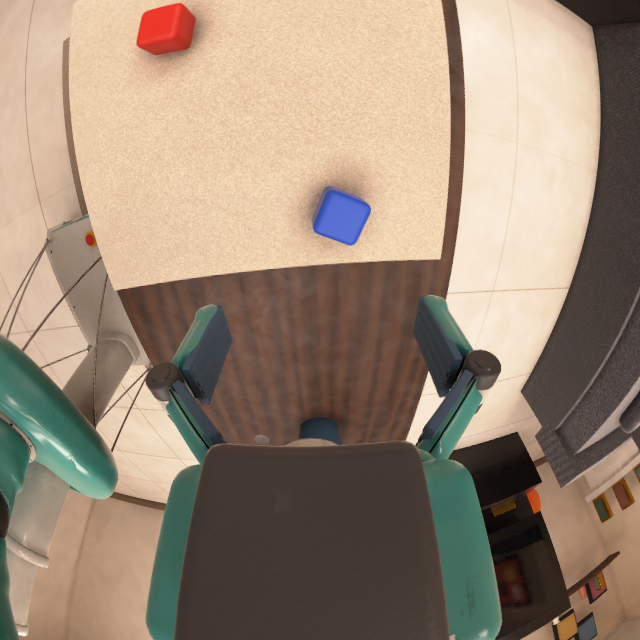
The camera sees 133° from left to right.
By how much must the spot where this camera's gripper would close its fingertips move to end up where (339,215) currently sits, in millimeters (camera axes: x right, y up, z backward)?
(19, 102, -121)

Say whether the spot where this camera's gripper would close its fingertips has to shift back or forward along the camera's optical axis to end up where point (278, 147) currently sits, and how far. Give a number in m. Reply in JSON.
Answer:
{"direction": "forward", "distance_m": 0.119}

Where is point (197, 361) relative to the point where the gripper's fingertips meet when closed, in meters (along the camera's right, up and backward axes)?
(-0.049, -0.017, 0.035)

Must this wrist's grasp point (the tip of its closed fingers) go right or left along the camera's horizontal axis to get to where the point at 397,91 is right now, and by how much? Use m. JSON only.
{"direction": "right", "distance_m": 0.085}

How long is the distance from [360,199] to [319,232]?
0.183 ft

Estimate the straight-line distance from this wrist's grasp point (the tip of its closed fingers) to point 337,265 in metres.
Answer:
0.30

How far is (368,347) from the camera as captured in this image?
0.53m

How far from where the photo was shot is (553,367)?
112.3 cm

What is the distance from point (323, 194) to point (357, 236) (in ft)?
0.19

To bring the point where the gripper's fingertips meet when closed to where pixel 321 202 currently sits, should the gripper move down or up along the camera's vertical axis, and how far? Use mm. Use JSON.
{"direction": "up", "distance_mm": 118}

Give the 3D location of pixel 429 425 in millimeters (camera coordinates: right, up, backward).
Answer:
(32, -31, -72)

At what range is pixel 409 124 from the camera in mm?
243

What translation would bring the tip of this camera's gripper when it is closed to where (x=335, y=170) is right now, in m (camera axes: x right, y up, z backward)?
(0.017, 0.166, -0.138)

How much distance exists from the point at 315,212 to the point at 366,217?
0.187 feet

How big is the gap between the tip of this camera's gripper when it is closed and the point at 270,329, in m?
0.37

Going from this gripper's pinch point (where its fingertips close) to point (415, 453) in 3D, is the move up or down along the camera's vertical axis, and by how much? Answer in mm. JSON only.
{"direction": "down", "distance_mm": 19}

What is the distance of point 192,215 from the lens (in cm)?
29.1

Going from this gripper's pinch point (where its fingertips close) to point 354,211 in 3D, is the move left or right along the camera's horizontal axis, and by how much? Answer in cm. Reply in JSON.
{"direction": "right", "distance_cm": 3.4}

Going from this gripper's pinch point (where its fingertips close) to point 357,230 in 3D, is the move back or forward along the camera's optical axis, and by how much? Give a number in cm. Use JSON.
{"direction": "forward", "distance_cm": 13.1}

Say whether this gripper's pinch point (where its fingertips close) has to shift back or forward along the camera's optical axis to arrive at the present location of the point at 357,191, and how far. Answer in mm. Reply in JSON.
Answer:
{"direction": "forward", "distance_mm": 153}
